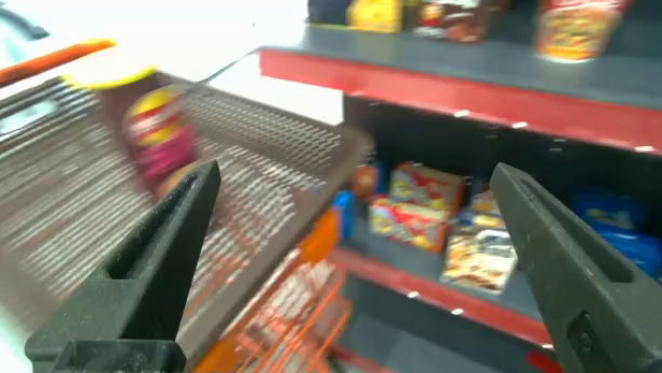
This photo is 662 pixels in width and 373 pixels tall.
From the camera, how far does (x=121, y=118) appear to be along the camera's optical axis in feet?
0.899

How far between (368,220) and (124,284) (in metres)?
0.682

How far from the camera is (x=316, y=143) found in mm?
447

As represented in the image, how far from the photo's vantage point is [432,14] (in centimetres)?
47.3

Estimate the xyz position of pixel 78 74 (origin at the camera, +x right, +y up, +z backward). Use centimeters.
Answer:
(-18.6, 8.3, -26.3)

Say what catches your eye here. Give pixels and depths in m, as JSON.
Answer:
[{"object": "basket", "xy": [275, 146], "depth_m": 0.481}]

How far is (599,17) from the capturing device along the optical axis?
0.385 m

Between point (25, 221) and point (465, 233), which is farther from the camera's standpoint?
point (465, 233)

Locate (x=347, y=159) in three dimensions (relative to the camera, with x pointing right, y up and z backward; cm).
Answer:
(1.9, 3.1, -42.3)

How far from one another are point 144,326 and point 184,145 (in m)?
0.265

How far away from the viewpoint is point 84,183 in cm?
45.7

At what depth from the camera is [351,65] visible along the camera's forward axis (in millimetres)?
462

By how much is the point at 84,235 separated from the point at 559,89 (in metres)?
0.551

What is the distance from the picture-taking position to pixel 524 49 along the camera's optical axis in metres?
0.460

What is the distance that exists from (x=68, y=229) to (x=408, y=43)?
1.588 ft

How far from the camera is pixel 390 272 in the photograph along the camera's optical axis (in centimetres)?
67.5

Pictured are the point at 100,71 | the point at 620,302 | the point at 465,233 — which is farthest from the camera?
the point at 465,233

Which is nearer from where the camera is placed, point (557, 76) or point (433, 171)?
point (557, 76)
